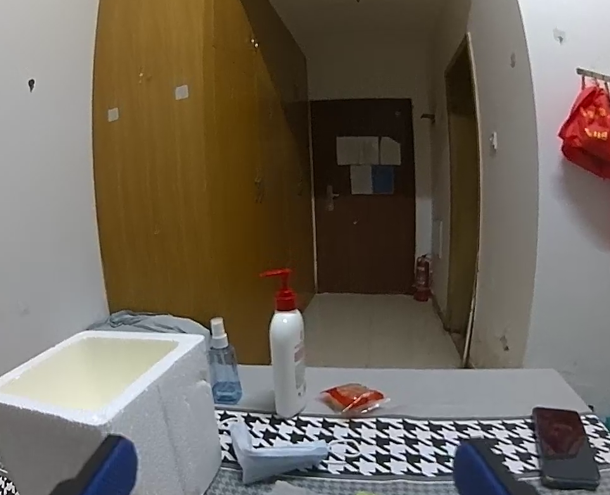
Between point (289, 95) and point (225, 295), the object deeper in the scene is point (289, 95).
With point (274, 115) set to zero depth, point (363, 295) sits at 4.7 feet.
Between point (355, 157) and point (28, 168), the one that lies farther from the camera is point (355, 157).
Measured from the camera, point (415, 287) is 12.5 feet away.
Point (289, 95) lies at a distance from point (274, 115) of about 1.9 feet.
Straight-line distance, point (355, 157) to point (28, 168): 10.5 feet.
Point (363, 295) and point (415, 287) sit about 1.9 feet from each other.
